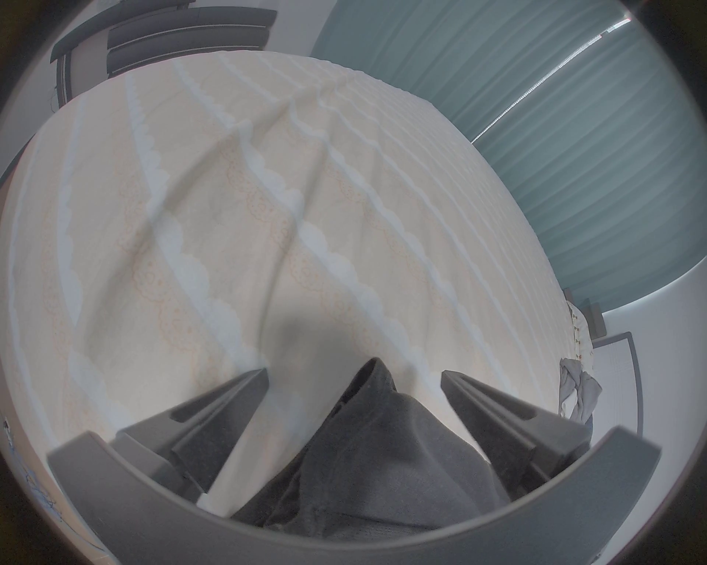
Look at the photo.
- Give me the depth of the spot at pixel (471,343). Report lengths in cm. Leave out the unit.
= 16
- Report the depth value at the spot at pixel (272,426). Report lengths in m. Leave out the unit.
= 0.07
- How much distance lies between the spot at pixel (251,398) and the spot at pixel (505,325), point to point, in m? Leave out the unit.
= 0.28
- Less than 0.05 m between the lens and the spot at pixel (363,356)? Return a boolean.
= False
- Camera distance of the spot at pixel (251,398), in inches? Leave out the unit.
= 3
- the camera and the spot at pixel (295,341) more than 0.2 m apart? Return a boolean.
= False
